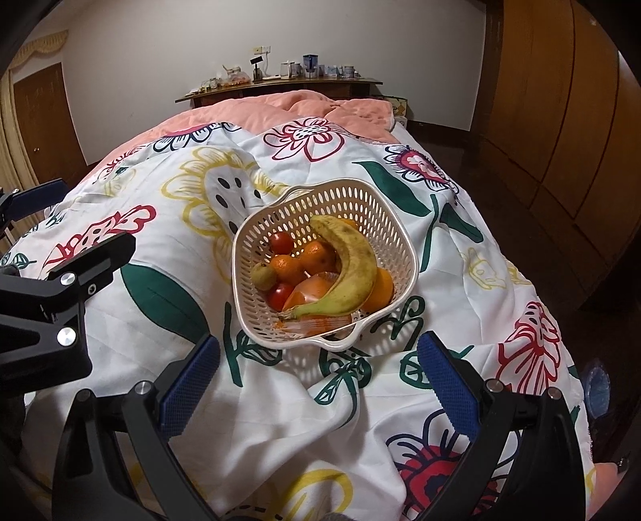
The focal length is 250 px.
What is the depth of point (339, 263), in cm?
26.3
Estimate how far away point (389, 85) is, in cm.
217.1
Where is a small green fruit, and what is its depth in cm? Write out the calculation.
Position in the image: (263, 275)
Endpoints: (253, 267), (272, 286)
Size in the image = √((272 − 253)² + (286 − 267)²) = 27 px
True size ≈ 2.8 cm
Distance from the camera = focal length × true size ÷ size in the image = 250 × 2.8 ÷ 27 = 25.9 cm
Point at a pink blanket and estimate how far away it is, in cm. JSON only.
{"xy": [301, 104], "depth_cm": 86.1}
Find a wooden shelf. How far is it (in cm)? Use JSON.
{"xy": [281, 86], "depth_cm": 190.1}
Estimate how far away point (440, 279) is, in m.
0.247
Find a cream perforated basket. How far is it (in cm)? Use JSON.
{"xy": [244, 289], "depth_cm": 23.7}
